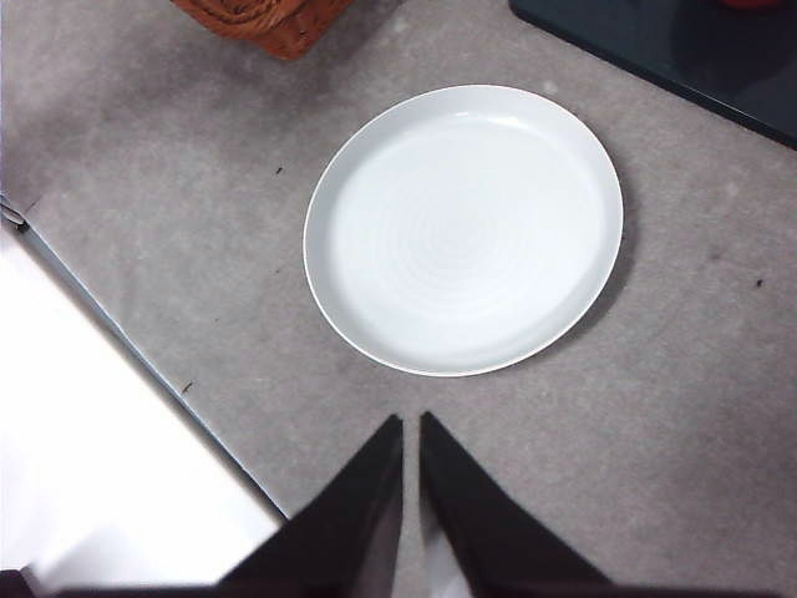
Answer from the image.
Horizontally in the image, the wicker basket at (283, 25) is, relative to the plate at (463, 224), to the left.
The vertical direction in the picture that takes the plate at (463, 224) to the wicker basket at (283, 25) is up.
